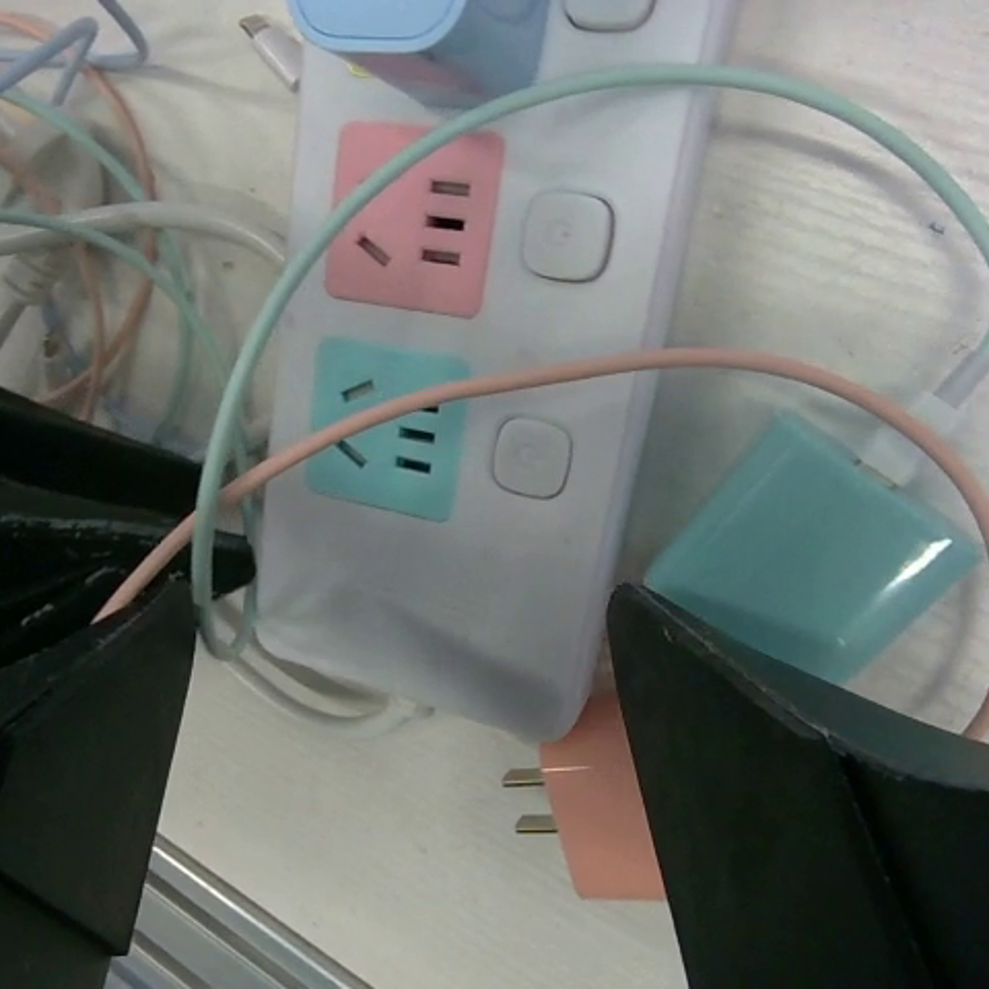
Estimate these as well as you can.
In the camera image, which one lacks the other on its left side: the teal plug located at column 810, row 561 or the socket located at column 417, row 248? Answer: the socket
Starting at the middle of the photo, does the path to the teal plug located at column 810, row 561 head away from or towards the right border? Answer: towards
